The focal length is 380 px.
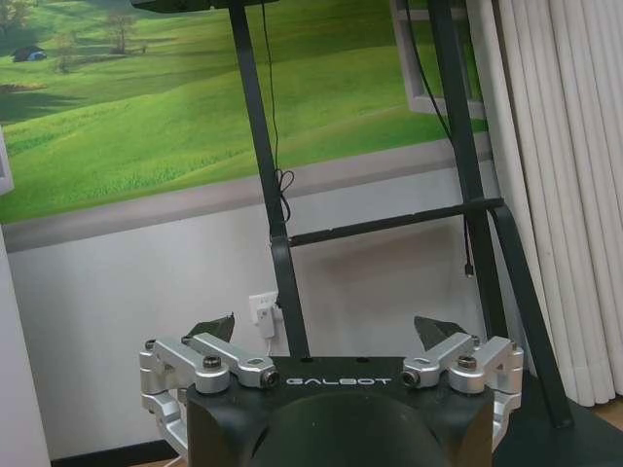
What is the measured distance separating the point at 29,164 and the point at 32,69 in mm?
273

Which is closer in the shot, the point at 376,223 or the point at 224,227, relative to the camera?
the point at 376,223

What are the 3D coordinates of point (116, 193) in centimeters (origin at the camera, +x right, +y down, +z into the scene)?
(-55.1, -12.5, 109.7)

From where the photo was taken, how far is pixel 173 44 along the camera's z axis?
108.4cm

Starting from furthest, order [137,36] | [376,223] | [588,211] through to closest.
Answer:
1. [137,36]
2. [588,211]
3. [376,223]

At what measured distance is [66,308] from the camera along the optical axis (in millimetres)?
1108

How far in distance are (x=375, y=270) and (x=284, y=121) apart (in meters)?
0.51

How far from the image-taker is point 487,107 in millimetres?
1030

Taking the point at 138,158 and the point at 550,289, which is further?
the point at 138,158

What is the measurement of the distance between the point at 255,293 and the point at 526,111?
0.87 metres

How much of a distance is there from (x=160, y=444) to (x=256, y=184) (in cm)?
81.3

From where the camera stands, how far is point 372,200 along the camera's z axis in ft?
3.62

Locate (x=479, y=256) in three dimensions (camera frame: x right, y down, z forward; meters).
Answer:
(0.453, 0.053, 0.997)

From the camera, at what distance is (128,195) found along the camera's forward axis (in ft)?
3.60

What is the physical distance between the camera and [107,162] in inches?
43.05

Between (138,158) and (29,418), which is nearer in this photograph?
(29,418)

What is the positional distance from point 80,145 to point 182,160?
299 mm

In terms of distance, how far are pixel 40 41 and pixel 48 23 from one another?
5.5cm

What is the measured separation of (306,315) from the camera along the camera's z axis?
1.11m

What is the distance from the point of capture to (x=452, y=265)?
1.11 meters

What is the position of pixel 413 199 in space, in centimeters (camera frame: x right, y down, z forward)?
(30.8, -10.6, 110.5)

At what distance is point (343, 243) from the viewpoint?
1.10m

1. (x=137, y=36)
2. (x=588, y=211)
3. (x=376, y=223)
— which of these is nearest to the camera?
(x=376, y=223)
